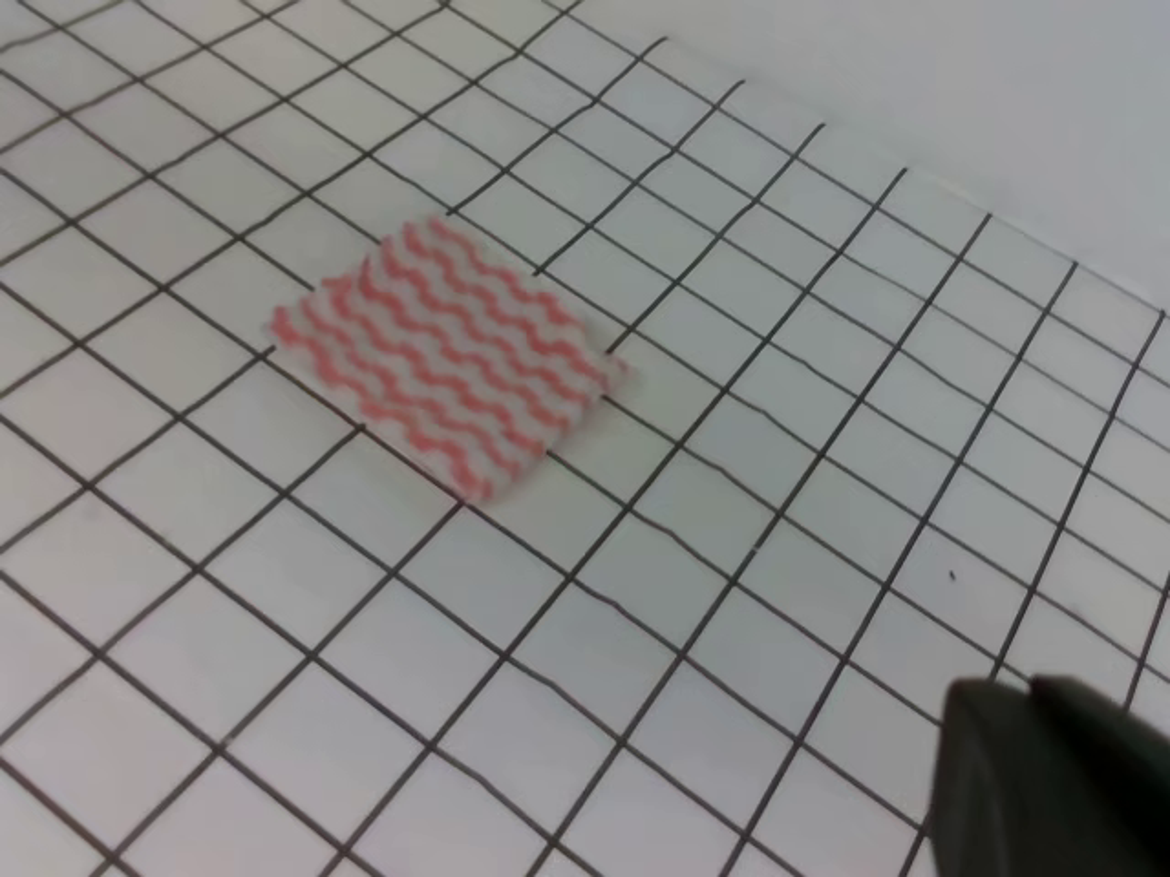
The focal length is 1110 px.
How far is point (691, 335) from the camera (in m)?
0.461
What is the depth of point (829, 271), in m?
0.503
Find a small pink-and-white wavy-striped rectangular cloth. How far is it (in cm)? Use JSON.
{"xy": [448, 353], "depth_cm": 41.9}
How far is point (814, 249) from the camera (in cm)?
50.9
